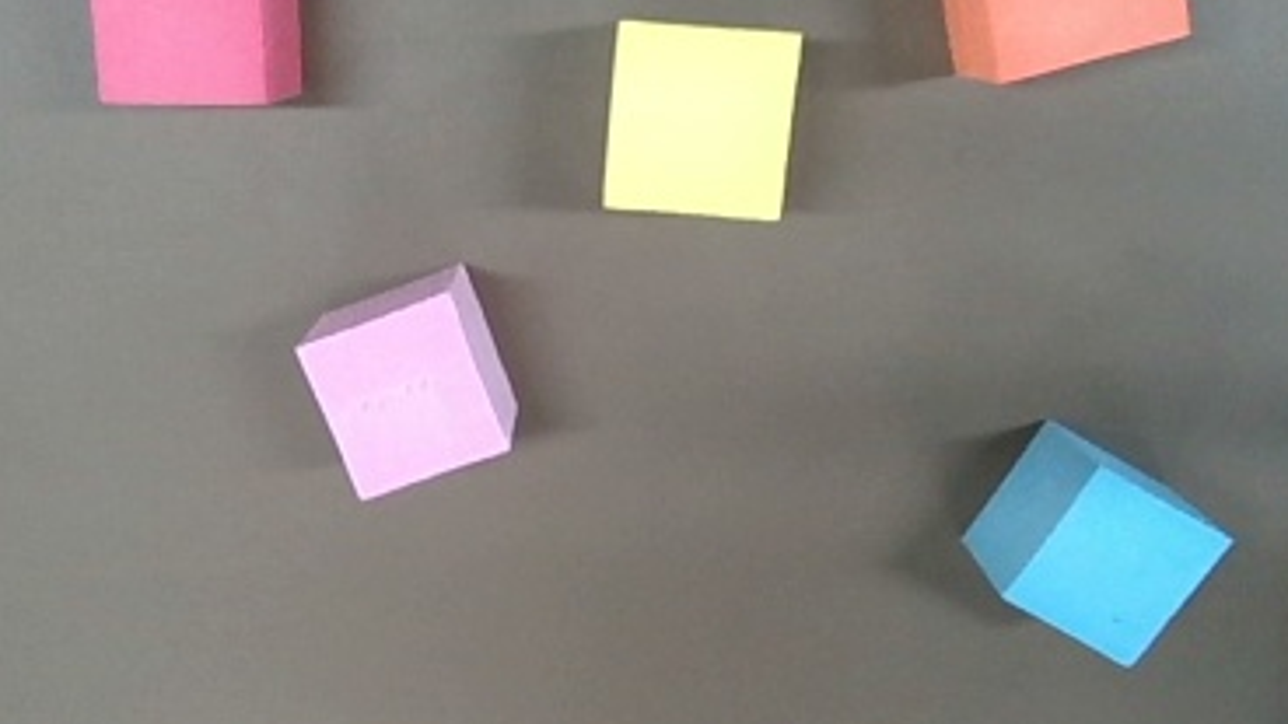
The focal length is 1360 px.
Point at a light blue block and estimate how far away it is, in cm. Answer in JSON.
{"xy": [1083, 543], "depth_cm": 49.5}
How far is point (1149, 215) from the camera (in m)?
0.517
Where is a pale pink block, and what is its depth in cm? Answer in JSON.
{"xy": [407, 372], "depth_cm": 48.9}
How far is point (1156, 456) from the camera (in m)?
0.547
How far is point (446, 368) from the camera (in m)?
0.487
